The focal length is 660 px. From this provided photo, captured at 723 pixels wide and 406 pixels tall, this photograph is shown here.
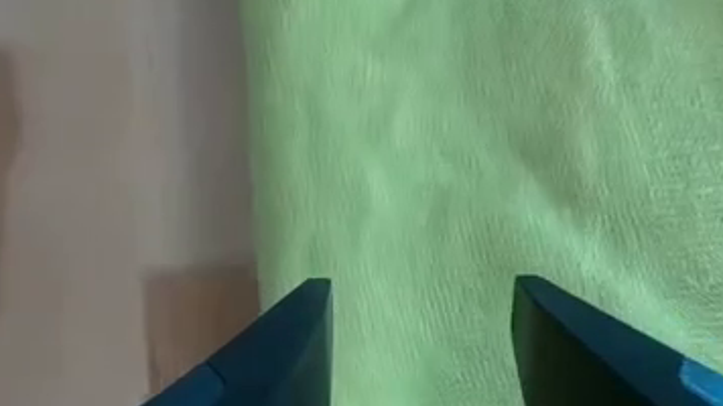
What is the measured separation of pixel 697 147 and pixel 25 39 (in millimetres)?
178

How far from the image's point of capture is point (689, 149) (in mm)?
167

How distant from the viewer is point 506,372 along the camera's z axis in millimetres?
166

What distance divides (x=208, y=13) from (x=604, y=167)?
0.11 metres

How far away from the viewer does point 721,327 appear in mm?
165

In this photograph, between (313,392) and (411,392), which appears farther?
(411,392)

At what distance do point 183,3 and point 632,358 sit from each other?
0.14 meters

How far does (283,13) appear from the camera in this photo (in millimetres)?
172

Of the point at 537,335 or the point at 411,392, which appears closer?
the point at 537,335

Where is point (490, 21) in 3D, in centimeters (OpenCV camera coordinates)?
(3.4, -4.7, 17.0)

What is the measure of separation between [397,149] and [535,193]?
0.122 ft

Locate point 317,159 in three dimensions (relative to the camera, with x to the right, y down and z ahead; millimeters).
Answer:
(-11, -11, 170)

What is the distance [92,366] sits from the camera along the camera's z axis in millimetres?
169

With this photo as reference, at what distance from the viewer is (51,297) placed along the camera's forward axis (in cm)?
17.0

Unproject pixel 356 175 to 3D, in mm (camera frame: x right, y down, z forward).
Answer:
(-1, -7, 169)

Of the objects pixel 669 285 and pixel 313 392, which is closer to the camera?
pixel 313 392

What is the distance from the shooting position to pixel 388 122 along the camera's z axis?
170 mm

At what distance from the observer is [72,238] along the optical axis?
0.560 feet

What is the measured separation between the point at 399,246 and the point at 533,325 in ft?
0.25

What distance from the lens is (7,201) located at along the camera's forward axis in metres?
0.17

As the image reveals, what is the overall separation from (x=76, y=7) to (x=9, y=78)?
0.03 meters
